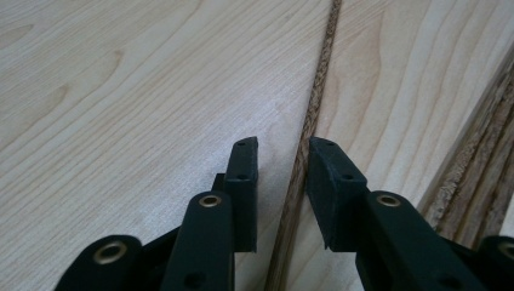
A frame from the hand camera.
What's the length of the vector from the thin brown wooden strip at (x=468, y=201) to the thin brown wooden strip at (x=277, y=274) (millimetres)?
80 millimetres
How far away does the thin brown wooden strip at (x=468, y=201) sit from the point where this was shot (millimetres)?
103 millimetres
